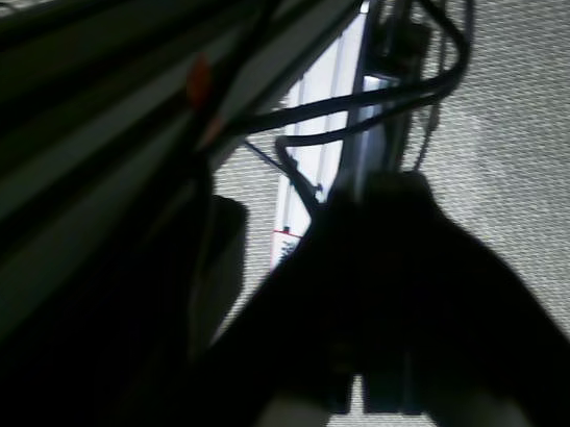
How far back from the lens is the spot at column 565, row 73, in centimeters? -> That's 49.8 cm.
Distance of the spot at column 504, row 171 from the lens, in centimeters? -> 56.5 cm, roughly.
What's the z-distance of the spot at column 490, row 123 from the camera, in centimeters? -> The depth is 54.4 cm.
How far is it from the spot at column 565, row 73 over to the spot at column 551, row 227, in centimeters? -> ~17.2 cm
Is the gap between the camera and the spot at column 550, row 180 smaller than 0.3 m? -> no
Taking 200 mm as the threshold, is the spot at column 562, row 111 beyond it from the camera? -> yes
